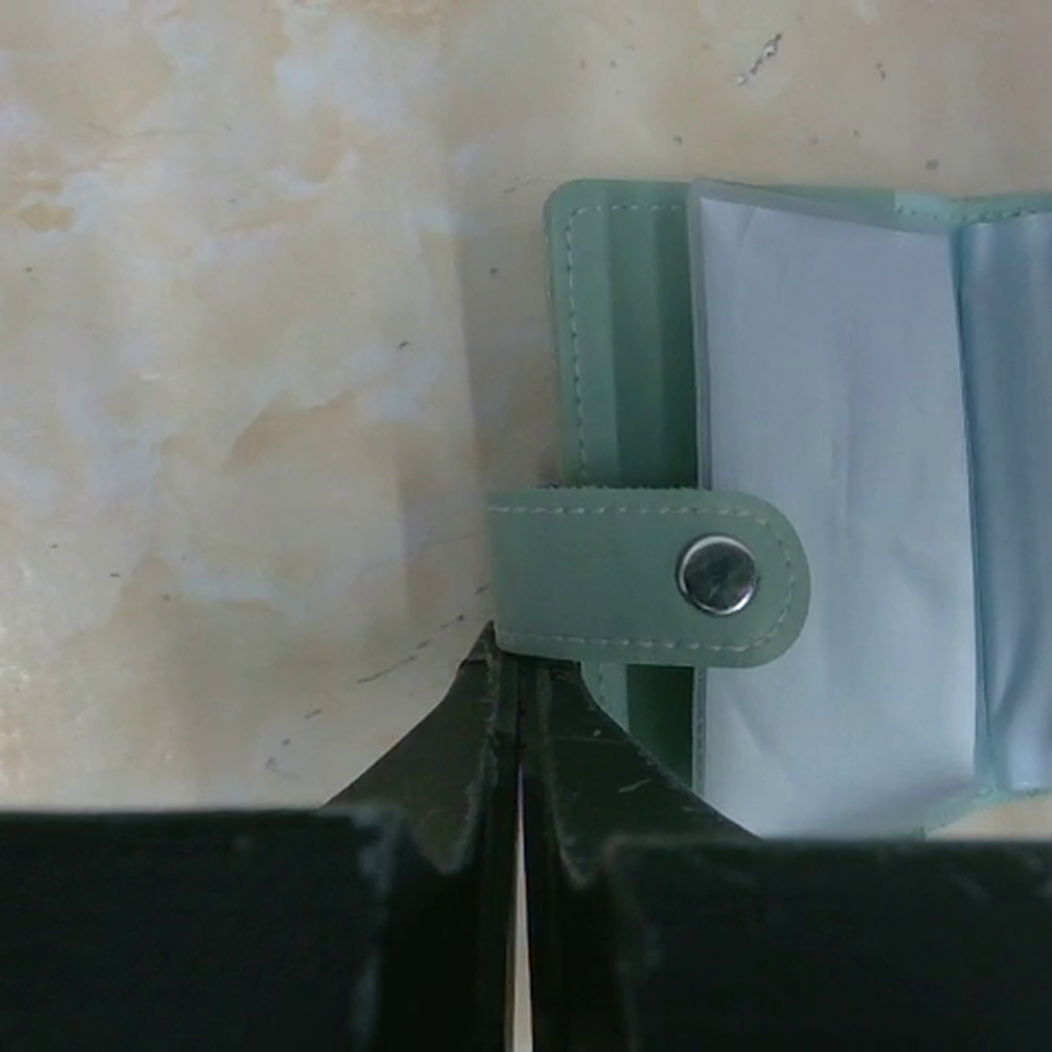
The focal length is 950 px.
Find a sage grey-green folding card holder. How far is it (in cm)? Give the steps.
Location: (974, 542)
Endpoints: (955, 203), (966, 810)
Size in the image = sqrt((966 - 955)**2 + (810 - 203)**2) = 607 px
Physical size ~ 9.9 cm
Distance from the camera = focal length * physical size / size in the image = 950 * 9.9 / 607 = 15.5 cm
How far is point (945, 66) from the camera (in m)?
0.157
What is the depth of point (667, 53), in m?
0.151
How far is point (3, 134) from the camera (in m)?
0.139
